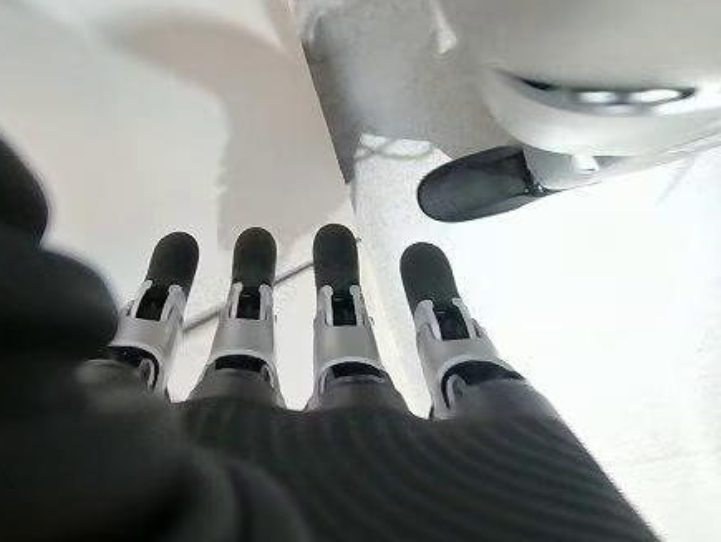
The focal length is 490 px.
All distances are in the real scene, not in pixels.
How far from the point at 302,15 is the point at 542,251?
359 mm

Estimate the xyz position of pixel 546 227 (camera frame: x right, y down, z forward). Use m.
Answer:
(0.179, -0.044, 0.540)

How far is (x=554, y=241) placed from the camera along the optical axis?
0.541m

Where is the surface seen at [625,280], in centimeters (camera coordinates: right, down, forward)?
(24.5, 0.8, 53.4)

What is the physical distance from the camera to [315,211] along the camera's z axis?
0.397 m

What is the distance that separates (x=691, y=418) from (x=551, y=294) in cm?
16.5

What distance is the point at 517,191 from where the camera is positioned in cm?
48.4

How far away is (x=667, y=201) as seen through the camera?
1.696 feet

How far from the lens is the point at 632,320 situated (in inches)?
21.23

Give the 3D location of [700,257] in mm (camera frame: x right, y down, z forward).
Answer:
(299, -13, 519)

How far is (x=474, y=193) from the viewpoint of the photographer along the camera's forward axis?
1.631 ft

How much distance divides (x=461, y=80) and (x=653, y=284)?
0.265 metres

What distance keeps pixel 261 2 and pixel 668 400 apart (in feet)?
1.729

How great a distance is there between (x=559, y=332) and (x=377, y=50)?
0.347m

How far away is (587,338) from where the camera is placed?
55.1 centimetres

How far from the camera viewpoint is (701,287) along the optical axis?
52.3 centimetres

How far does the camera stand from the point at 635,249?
0.528 m
